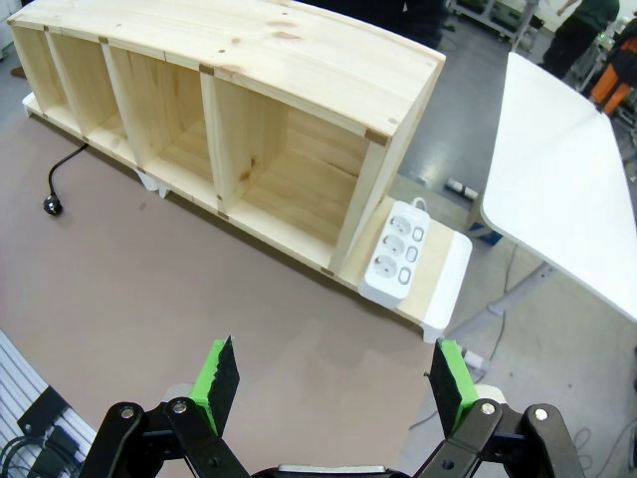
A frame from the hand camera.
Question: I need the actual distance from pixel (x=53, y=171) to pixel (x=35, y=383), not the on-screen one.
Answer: ~0.458 metres.

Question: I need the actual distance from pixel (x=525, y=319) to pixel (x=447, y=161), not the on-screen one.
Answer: ~1.109 metres.

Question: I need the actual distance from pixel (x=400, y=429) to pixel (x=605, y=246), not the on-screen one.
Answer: ~0.800 metres.

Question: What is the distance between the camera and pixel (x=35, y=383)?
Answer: ~0.531 metres.

